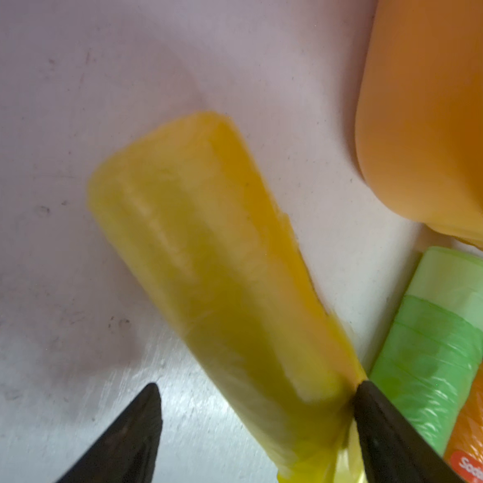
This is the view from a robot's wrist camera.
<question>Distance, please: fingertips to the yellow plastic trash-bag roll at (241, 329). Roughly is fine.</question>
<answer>1 inch</answer>
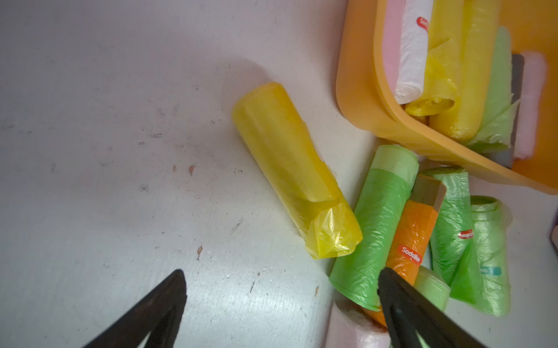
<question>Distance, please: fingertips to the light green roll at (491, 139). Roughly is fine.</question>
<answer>12 inches</answer>
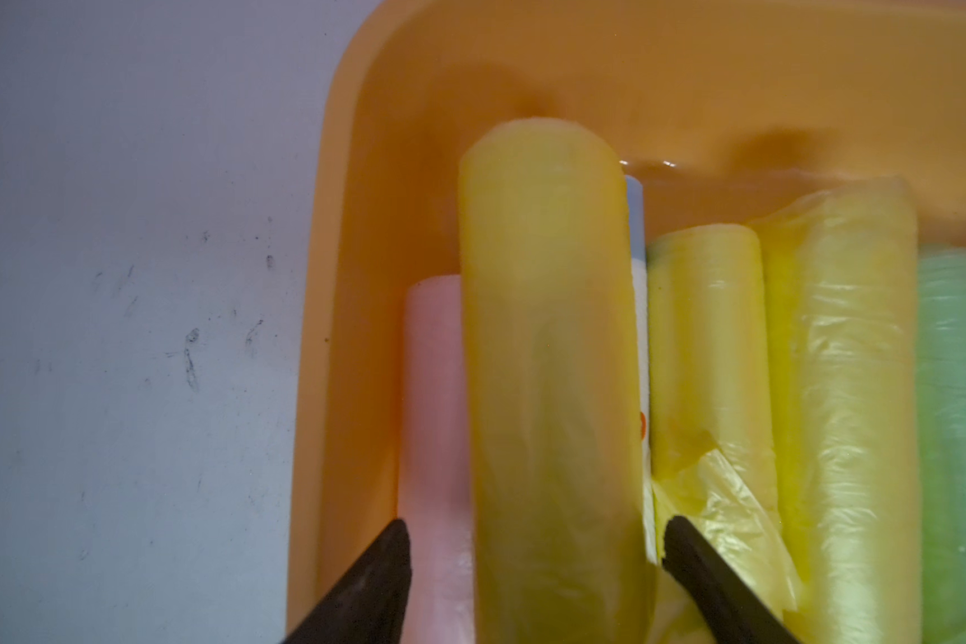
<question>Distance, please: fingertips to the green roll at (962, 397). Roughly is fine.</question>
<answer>6 inches</answer>
